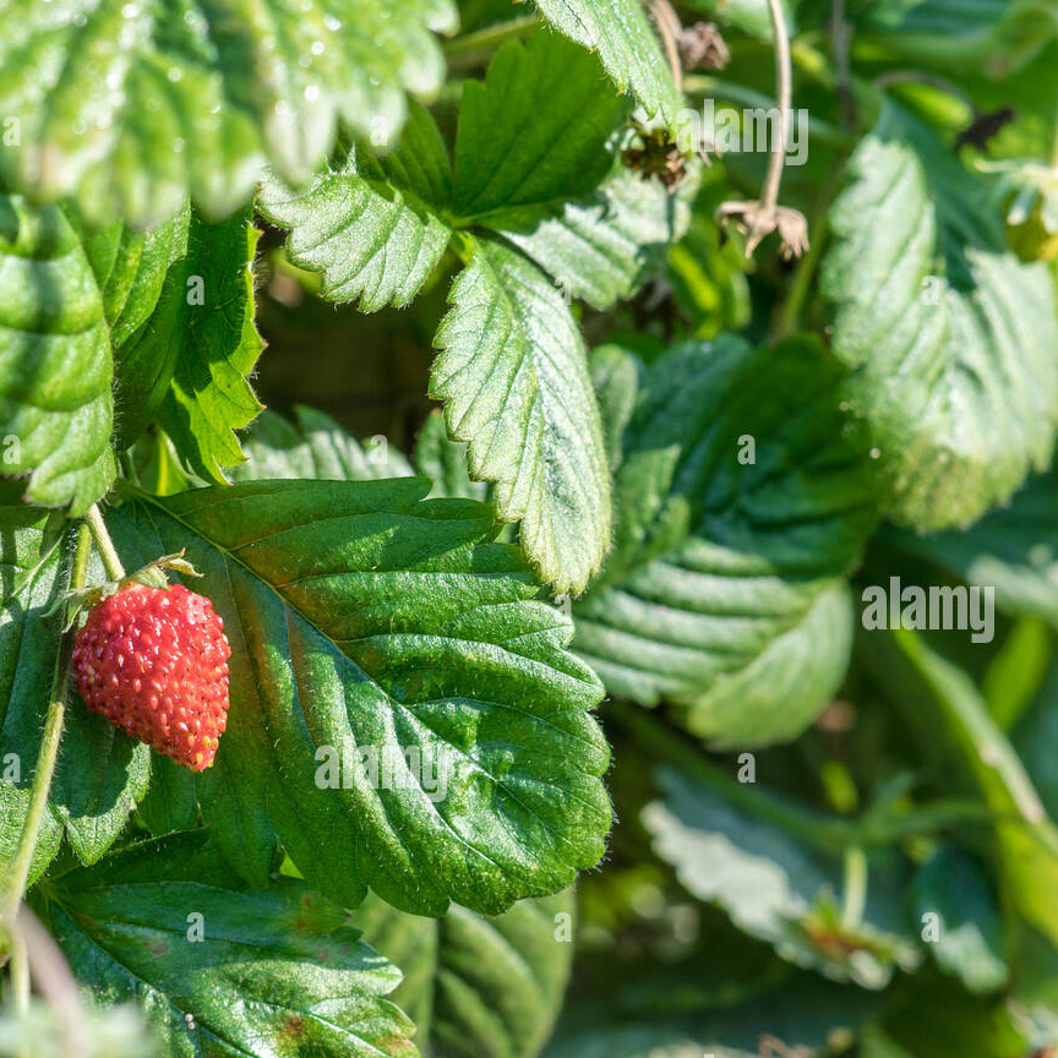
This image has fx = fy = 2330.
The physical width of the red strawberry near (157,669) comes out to 0.5 inches.
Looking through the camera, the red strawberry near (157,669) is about 7.3 inches away.
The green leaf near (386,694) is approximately 1.4 inches in width.
